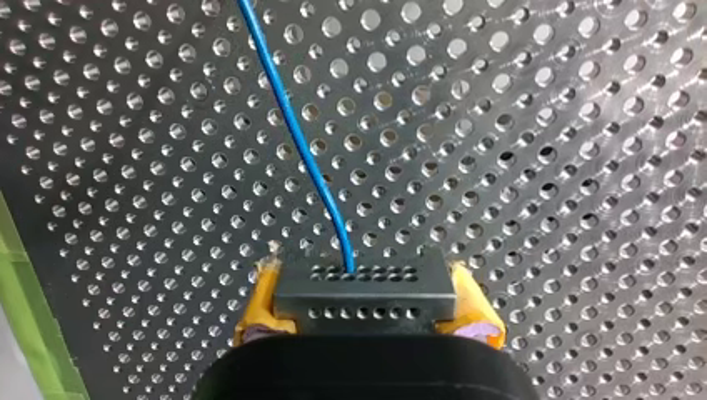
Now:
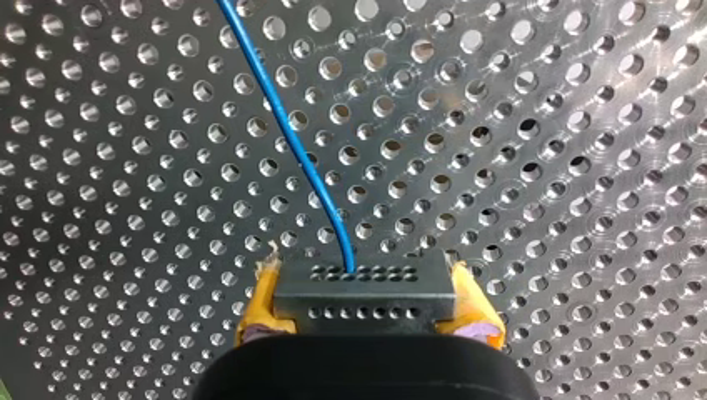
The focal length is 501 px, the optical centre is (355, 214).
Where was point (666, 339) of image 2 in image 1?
[661, 337]
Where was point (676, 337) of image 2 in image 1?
[670, 336]
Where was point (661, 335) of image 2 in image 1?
[657, 334]
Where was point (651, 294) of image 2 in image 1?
[649, 297]
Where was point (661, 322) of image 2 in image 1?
[657, 322]
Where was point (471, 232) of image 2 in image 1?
[495, 241]
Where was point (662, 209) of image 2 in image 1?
[659, 225]
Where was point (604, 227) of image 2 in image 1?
[609, 240]
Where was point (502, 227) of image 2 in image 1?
[522, 237]
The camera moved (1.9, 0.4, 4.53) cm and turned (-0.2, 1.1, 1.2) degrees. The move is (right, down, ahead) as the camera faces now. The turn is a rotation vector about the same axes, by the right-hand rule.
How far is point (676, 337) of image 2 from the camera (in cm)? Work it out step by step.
Match in image 1: (670, 336)
Lens distortion: small
With the camera's turn undone = (670, 336) rotated by (0.2, -1.1, -1.2) degrees = (659, 326)
Disparity in x = 659 - 676 = -17 px
Pixels from centre = 659 - 355 = 304 px
Depth = (focal length * move right - pixels from centre * move ahead) / disparity = (501 * 1.9 - 304 * 4.53) / (-17) = (951.9 - 1377.12) / (-17) = -425.22 / (-17) = 25.0 cm
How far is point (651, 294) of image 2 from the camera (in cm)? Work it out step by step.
Match in image 1: (649, 297)
Lens distortion: small
With the camera's turn undone = (649, 297) rotated by (0.2, -1.1, -1.2) degrees = (638, 288)
Disparity in x = 638 - 651 = -13 px
Pixels from centre = 638 - 355 = 283 px
Depth = (focal length * move right - pixels from centre * move ahead) / disparity = (501 * 1.9 - 283 * 4.53) / (-13) = (951.9 - 1281.99) / (-13) = -330.09 / (-13) = 25.4 cm
